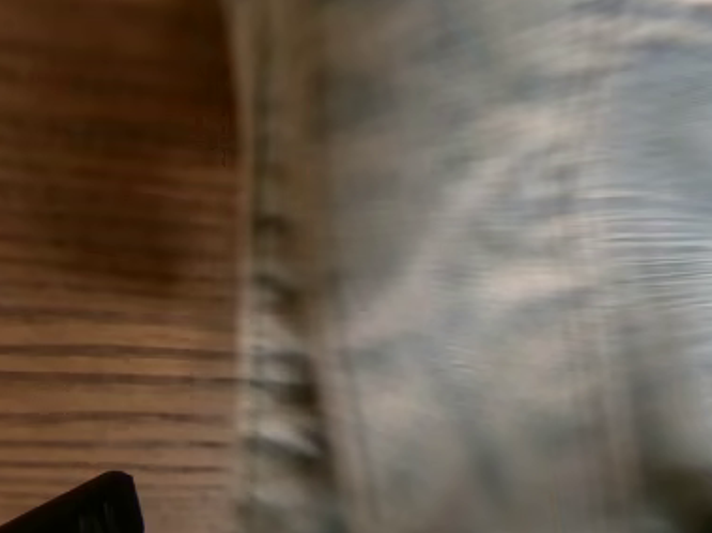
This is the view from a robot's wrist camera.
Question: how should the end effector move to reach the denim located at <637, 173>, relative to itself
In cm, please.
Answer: right 4.4 centimeters, up 3.8 centimeters, forward 5.5 centimeters

